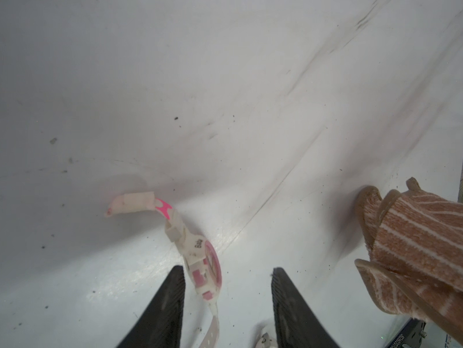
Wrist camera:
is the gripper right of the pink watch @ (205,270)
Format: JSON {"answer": true}
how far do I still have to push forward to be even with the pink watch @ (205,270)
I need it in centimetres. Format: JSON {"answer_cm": 0.9}
